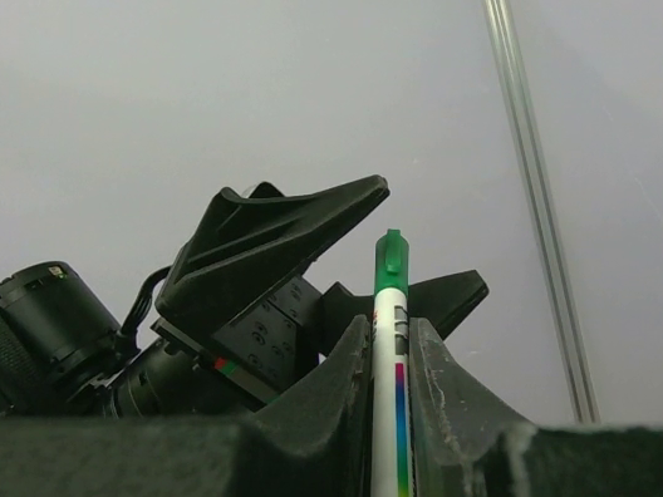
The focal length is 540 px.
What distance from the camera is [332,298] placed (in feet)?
0.920

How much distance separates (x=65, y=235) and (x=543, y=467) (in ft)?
2.431

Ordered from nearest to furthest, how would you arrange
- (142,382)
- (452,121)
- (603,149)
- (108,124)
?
(142,382)
(108,124)
(603,149)
(452,121)

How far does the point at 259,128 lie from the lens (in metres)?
0.786

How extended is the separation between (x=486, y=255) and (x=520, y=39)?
378 mm

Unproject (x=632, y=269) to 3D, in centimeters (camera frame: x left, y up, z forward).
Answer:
(-45.4, -3.1, 76.9)

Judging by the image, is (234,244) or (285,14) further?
(285,14)

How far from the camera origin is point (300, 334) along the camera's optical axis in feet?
0.828

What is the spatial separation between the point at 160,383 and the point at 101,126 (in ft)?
1.870

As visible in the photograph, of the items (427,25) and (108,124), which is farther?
(427,25)

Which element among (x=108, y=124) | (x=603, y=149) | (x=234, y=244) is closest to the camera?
(x=234, y=244)

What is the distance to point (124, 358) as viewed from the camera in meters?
0.271

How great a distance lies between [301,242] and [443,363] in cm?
8.6

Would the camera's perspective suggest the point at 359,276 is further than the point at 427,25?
No

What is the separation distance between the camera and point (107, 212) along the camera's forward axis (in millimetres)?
705

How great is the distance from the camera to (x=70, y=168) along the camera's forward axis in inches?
27.52

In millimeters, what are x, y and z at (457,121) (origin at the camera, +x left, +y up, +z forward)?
(-214, 215, 903)

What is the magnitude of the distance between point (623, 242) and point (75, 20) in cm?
81.1

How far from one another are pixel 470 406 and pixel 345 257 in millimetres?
682

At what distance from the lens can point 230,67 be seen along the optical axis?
2.575ft

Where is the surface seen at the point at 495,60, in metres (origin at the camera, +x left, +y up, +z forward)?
(-0.293, 0.335, 0.949)

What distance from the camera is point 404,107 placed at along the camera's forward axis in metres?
0.871

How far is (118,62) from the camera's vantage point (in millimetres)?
736
